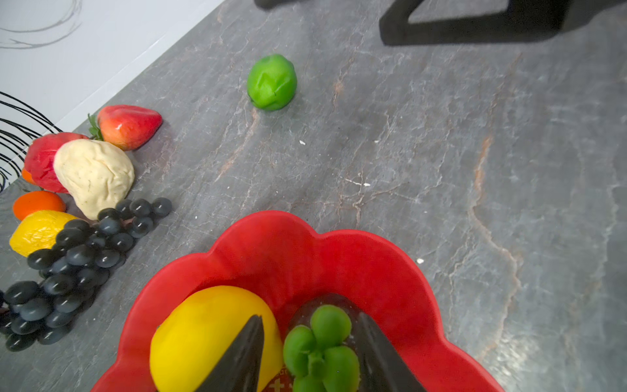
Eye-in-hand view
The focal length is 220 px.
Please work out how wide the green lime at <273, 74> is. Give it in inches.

2.3 in

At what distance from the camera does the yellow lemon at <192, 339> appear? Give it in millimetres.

128 mm

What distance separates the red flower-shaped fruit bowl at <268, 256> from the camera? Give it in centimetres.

17.8 cm

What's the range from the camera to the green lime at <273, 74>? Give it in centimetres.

24.8 cm

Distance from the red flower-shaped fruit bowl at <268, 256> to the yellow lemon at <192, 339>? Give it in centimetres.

6.9 cm

